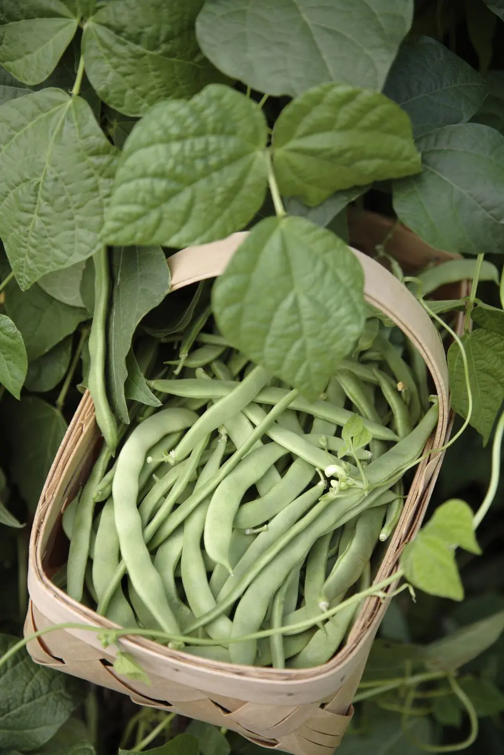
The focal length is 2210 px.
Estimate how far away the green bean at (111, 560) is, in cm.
154.0
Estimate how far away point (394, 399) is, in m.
1.593
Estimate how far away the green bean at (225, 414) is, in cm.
155.7
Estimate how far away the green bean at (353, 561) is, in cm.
154.6
